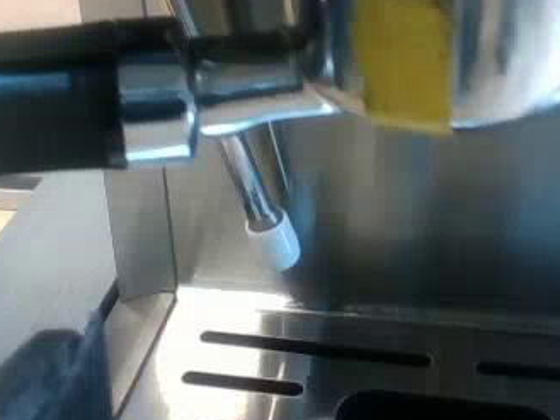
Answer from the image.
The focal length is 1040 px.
Which one's further back, the drip tray @ x=416, y=405 or point x=94, y=376?

drip tray @ x=416, y=405

Is the distance from the camera to point x=206, y=164 smaller than the distance from the camera to point x=194, y=126? True or false?

False

Compared with point x=303, y=96, is point x=278, y=194 farther from the camera? True or false?

True

Is the gap between the camera and the steam wand @ x=262, y=210 smaller than 0.16 m? True or false?

False

Give me the depth of point x=414, y=356. Give it in meters. No need to be exact.

0.29

What distance separates point x=254, y=346 from the camera in meters? No need to be exact.

0.30

